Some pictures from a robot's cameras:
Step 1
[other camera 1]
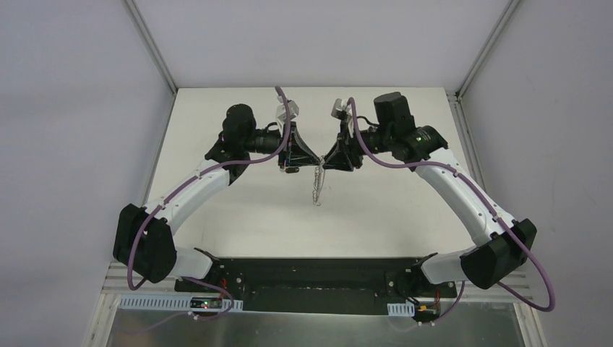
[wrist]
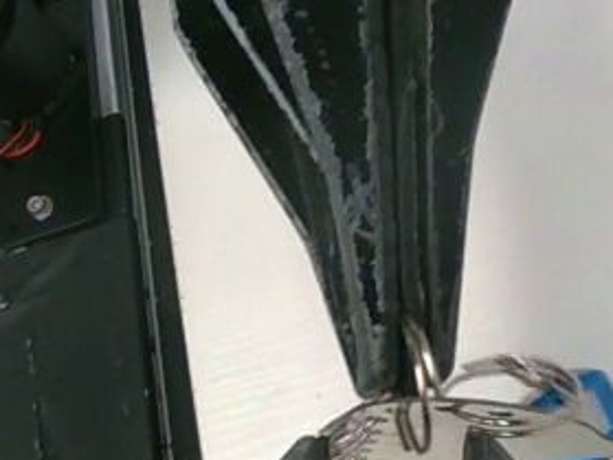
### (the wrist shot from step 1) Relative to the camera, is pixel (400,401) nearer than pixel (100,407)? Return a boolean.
true

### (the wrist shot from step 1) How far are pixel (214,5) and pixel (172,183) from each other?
363 millimeters

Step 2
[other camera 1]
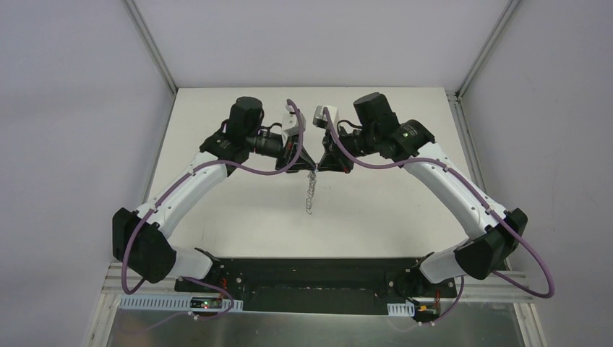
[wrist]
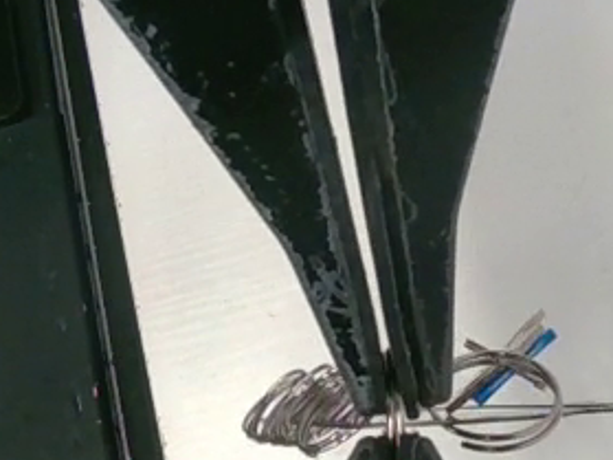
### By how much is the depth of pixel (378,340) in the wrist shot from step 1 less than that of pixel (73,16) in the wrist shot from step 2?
353 millimeters

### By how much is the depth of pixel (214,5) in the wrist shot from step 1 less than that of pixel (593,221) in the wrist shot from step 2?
235 millimeters

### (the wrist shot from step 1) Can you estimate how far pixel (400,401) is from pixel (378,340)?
14 millimeters

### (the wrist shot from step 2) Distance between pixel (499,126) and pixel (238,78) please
332 millimeters

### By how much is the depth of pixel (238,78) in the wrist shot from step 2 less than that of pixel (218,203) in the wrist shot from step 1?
405 millimeters

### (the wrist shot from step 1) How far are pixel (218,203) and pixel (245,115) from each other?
342 millimeters

